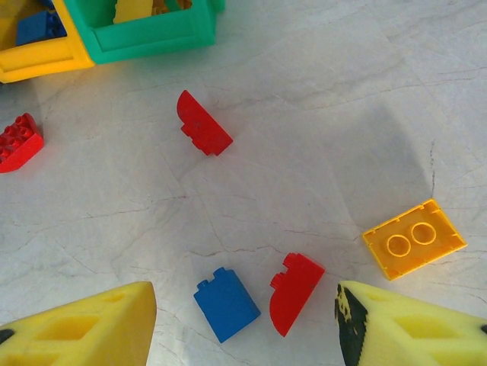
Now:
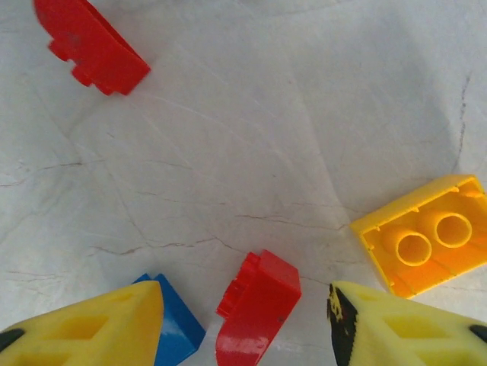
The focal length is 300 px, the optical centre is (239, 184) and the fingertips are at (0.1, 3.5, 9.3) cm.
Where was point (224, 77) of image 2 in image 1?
[278, 145]
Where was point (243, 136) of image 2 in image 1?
[289, 180]
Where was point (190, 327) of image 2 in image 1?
[251, 305]
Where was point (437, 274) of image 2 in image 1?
[415, 261]
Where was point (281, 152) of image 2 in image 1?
[314, 189]
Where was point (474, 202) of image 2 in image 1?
[436, 215]
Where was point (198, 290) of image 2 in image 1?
[256, 281]
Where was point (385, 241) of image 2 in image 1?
[379, 240]
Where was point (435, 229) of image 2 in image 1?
[412, 233]
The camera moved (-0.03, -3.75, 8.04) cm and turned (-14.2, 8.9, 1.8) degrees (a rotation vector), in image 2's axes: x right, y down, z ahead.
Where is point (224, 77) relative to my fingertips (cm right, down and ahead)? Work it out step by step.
Same point in image 1: (278, 145)
Lens distortion: small
With the camera's turn undone = (278, 145) rotated by (14.2, -8.9, -1.8) degrees = (229, 65)
Parallax in y = 65 − 77 = -12 px
Pixels from centre = 65 − 184 = -119 px
Depth = (focal length × move down − pixels from centre × move ahead) / parallax = (300 × (-3.75) − (-119) × 8.04) / (-12) = (-1125 − (-956.76)) / (-12) = -168.24 / (-12) = 14.0 cm
Right of the camera = (x − centre x) × depth / focal length = (224 − 239) × 14.0 / 300 = -0.7 cm
Down from the camera = (y − centre y) × depth / focal length = (77 − 184) × 14.0 / 300 = -5.0 cm
Offset = (right, down, depth) − fingertips = (-0.7, -5.0, 14.0) − (0.1, 3.5, 9.3) = (-0.8, -8.5, 4.7) cm
If I closed now, would that point be between the fingertips? no
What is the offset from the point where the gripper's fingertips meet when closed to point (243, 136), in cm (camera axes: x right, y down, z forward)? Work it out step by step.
Same point in image 1: (289, 180)
Lens distortion: small
With the camera's turn undone = (289, 180) rotated by (14.2, -8.9, -1.8) degrees = (241, 103)
Parallax in y = 103 − 136 = -33 px
Pixels from centre = 103 − 184 = -81 px
Depth = (focal length × move down − pixels from centre × move ahead) / parallax = (300 × (-3.75) − (-81) × 8.04) / (-33) = (-1125 − (-651.24)) / (-33) = -473.76 / (-33) = 14.4 cm
Right of the camera = (x − centre x) × depth / focal length = (243 − 239) × 14.4 / 300 = 0.2 cm
Down from the camera = (y − centre y) × depth / focal length = (136 − 184) × 14.4 / 300 = -2.3 cm
Offset = (right, down, depth) − fingertips = (0.2, -2.3, 14.4) − (0.1, 3.5, 9.3) = (0.1, -5.8, 5.1) cm
If I closed now, would that point be between the fingertips? no
